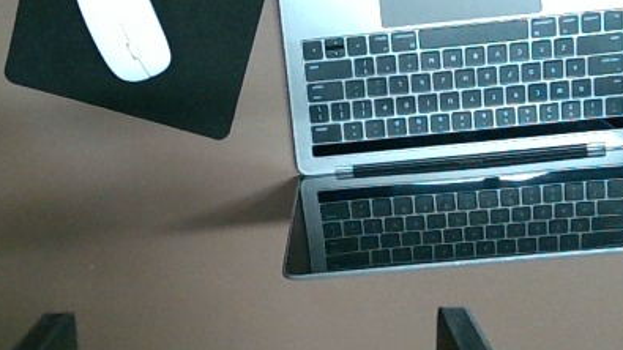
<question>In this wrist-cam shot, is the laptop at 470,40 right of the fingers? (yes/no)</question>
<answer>Yes.</answer>
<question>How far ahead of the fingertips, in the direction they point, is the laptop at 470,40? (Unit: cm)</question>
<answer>Approximately 36.1 centimeters.</answer>
